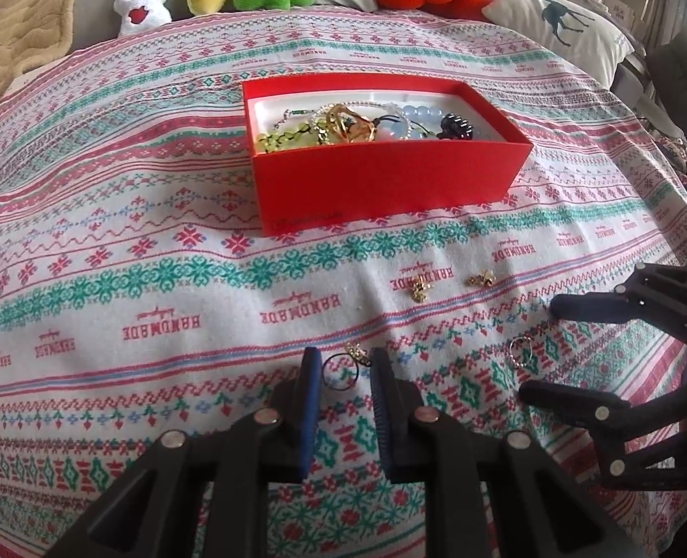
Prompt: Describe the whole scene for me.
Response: An open red box with a white inside, holding beaded bracelets and other jewelry, sits on a white cloth with red, green and blue patterns. A few small gold pieces and rings lie on the cloth in front of it, and two black grippers reach in, one from the bottom and one from the right. Soft toys and a cushion are partly visible at the back.

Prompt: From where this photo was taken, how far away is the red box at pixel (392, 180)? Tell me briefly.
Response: 159 mm or so.

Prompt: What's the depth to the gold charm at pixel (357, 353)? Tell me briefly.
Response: Roughly 137 mm.

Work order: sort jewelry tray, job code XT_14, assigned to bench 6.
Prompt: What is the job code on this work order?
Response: XT_14

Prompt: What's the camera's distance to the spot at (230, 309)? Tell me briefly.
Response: 133 mm from the camera.

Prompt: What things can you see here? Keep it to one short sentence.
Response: A red box of jewelry, a few small gold pieces and rings, black gripper fingers, a patterned cloth, and some soft toys and a cushion at the back.

